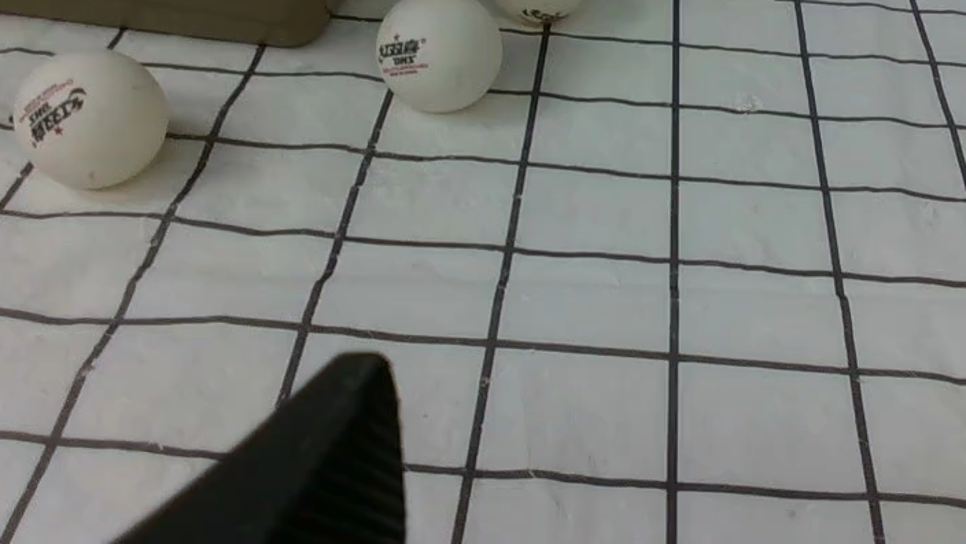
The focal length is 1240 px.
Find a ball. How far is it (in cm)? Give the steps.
Position in the image: (91, 102)
Edges: (56, 56), (128, 179)
Apparent size = sqrt((128 - 56)**2 + (179 - 56)**2) = 143 px
True size ~ 3.9 cm
Distance from the camera = focal length * true size / apparent size = 1240 * 3.9 / 143 = 33.8 cm
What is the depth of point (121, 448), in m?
0.29
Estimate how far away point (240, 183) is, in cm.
36.9
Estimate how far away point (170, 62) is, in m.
0.42
